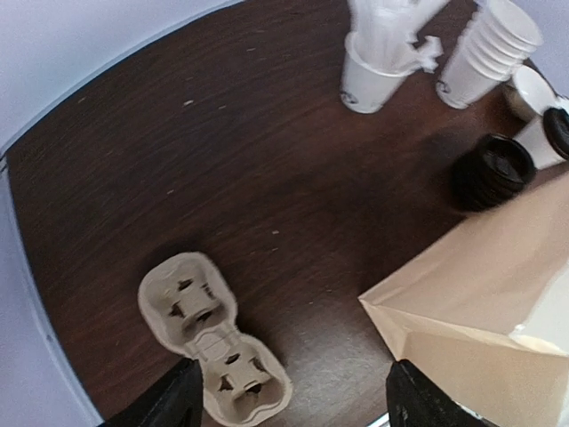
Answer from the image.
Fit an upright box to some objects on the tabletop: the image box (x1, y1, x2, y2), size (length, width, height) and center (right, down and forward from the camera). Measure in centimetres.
stack of black lids: [452, 134, 536, 212], [10.5, 8.2, 10.6], [28.1, -5.9, 34.8] cm

